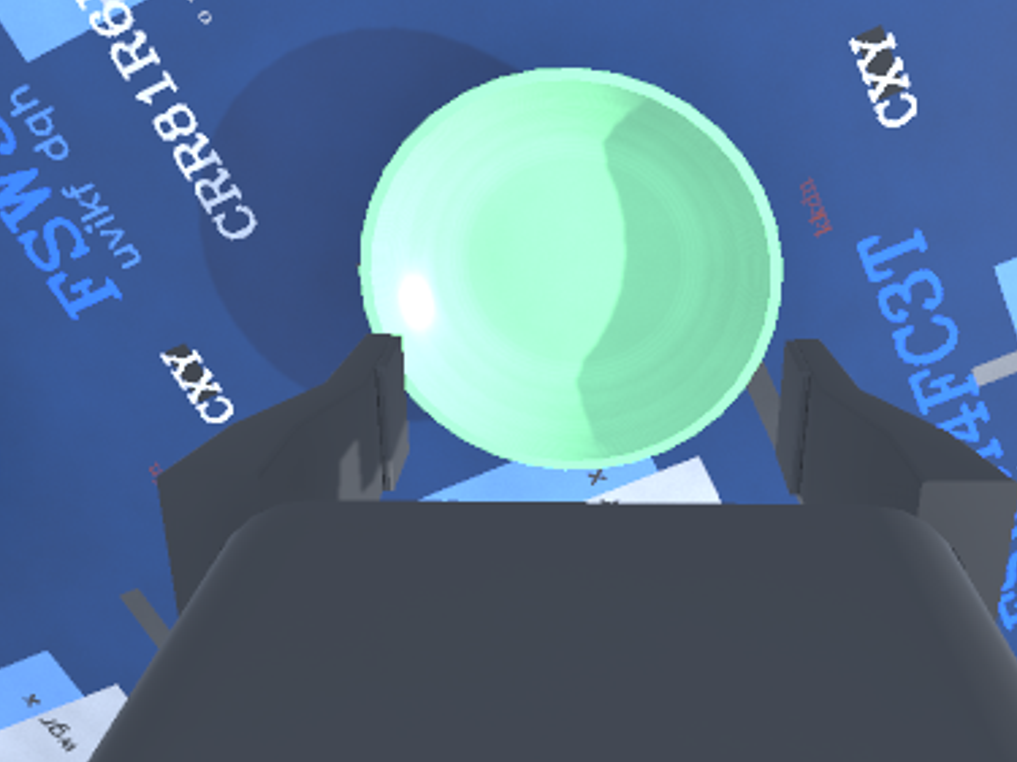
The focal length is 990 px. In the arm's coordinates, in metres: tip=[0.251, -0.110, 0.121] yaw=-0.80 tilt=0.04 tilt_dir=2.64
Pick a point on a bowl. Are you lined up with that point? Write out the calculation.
Bowl: pixel (573, 267)
Going straight down, the gripper lands at: (609, 238)
Gap right in the image ≈ -0.010 m
Gap up in the image ≈ -0.009 m
Image right, in the arm's axes = (cos(yaw), sin(yaw)) = (cos(-0.80), sin(-0.80)) = (0.697, -0.717)
Image up, in the arm's axes = (-sin(yaw), cos(yaw)) = (0.717, 0.697)
Move = gap right * image right + gap up * image up = -0.010 * (0.697, -0.717) + (-0.009) * (0.717, 0.697) = (-0.013, 0.001) m
Target = tip + move = (0.251, -0.110) + (-0.013, 0.001) = (0.238, -0.109) m
Length of the move = sqrt((-0.013)^2 + 0.001^2) = 0.013 m
Lined up (within 0.02 m)? 0.013 < 0.02, so yes
